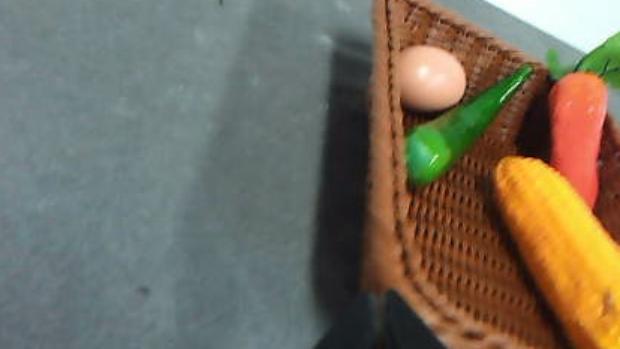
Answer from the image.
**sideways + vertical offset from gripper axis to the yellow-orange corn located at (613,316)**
The gripper should go 0.109 m right and 0.117 m down.

